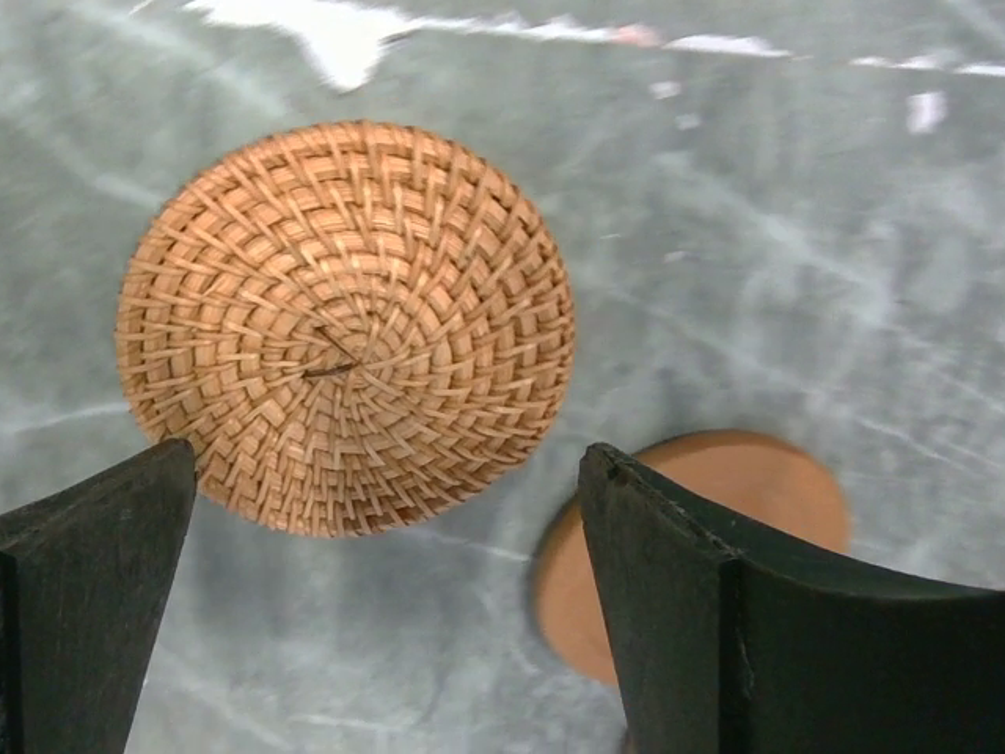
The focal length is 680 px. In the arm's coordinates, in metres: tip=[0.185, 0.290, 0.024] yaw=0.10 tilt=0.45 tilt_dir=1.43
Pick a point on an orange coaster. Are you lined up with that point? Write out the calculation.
Orange coaster: at (738, 467)
Going straight down, the gripper lands at: (383, 446)
Error right in the image: about 0.093 m
Error up in the image: about -0.016 m
Image right, in the arm's axes = (cos(yaw), sin(yaw)) = (cos(0.10), sin(0.10)) = (0.995, 0.100)
Image up, in the arm's axes = (-sin(yaw), cos(yaw)) = (-0.100, 0.995)
Move = error right * image right + error up * image up = 0.093 * (0.995, 0.100) + (-0.016) * (-0.100, 0.995) = (0.094, -0.007) m
New position = tip + move = (0.185, 0.290) + (0.094, -0.007) = (0.279, 0.283) m
Length of the move = sqrt(0.094^2 + (-0.007)^2) = 0.094 m
Lined up (within 0.02 m)? 0.094 >= 0.02, so no
